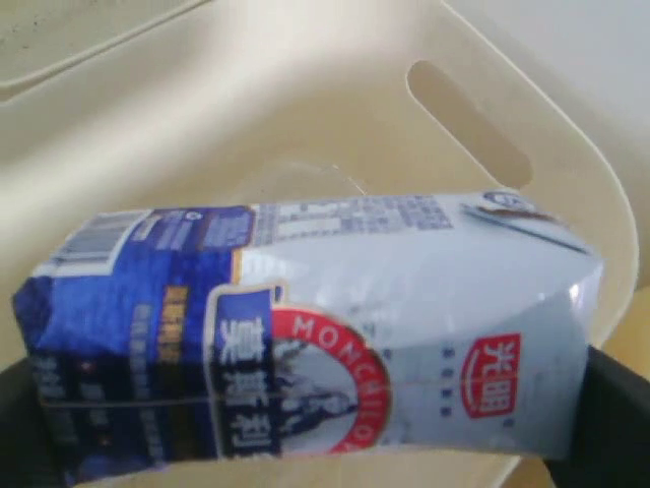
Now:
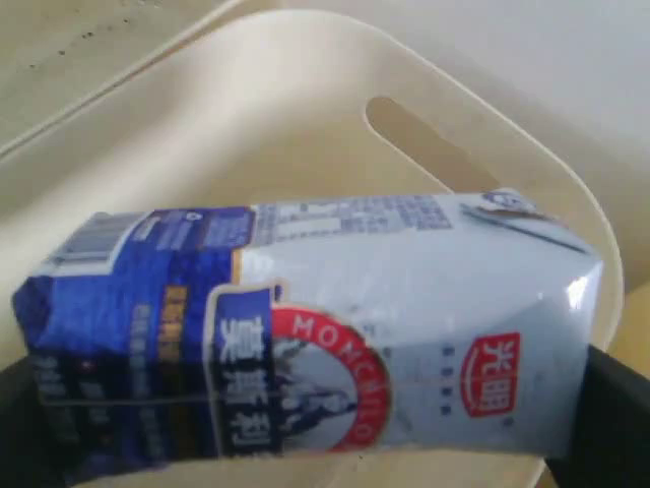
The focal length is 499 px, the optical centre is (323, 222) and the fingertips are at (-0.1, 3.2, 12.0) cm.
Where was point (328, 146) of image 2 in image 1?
[363, 107]
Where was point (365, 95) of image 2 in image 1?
[407, 57]
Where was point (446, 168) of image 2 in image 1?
[478, 141]
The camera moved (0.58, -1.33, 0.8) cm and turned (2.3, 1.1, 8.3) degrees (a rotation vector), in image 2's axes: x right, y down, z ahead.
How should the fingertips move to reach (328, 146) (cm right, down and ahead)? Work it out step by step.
Same point in image 1: (363, 107)
Lens distortion: small
Corrected for the turn = (363, 107) rotated by (-2.3, -1.1, -8.3) degrees = (338, 124)
Parallax in y = 124 - 146 = -22 px
Pixels from centre = 124 - 222 = -98 px
Depth = (focal length * move down - pixels from centre * move ahead) / parallax = (499 * (-1.33) - (-98) * 0.8) / (-22) = (-663.67 - (-78.4)) / (-22) = -585.27 / (-22) = 26.6 cm
Right of the camera = (x - centre x) * depth / focal length = (328 - 323) * 26.6 / 499 = 0.3 cm
Down from the camera = (y - centre y) * depth / focal length = (146 - 222) * 26.6 / 499 = -4.1 cm
Offset = (right, down, depth) - fingertips = (0.3, -4.1, 26.6) - (-0.1, 3.2, 12.0) = (0.4, -7.3, 14.6) cm
Is that point where the fingertips would close? no
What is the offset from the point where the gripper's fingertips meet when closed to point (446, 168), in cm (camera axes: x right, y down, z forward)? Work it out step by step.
Same point in image 1: (478, 141)
Lens distortion: small
Corrected for the turn = (478, 141) rotated by (-2.3, -1.1, -8.3) degrees = (455, 141)
Parallax in y = 141 - 168 = -27 px
Pixels from centre = 141 - 222 = -81 px
Depth = (focal length * move down - pixels from centre * move ahead) / parallax = (499 * (-1.33) - (-81) * 0.8) / (-27) = (-663.67 - (-64.8)) / (-27) = -598.87 / (-27) = 22.2 cm
Right of the camera = (x - centre x) * depth / focal length = (446 - 323) * 22.2 / 499 = 5.5 cm
Down from the camera = (y - centre y) * depth / focal length = (168 - 222) * 22.2 / 499 = -2.4 cm
Offset = (right, down, depth) - fingertips = (5.5, -2.4, 22.2) - (-0.1, 3.2, 12.0) = (5.6, -5.6, 10.2) cm
Is that point where the fingertips would close? no
